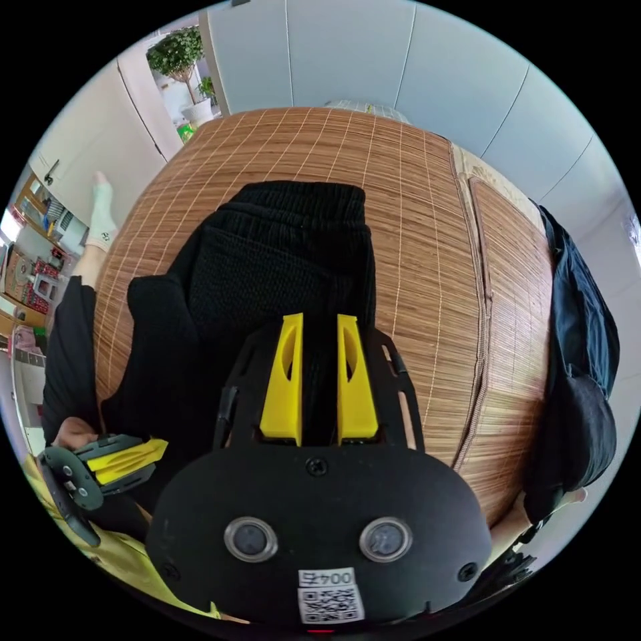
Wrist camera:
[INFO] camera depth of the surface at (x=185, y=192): 279 mm
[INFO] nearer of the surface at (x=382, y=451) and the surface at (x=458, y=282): the surface at (x=382, y=451)
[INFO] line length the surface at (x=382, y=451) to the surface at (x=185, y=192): 515 mm
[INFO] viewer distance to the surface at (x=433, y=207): 269 mm
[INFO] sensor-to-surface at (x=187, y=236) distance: 258 mm
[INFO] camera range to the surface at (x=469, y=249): 254 mm
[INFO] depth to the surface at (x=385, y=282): 239 mm
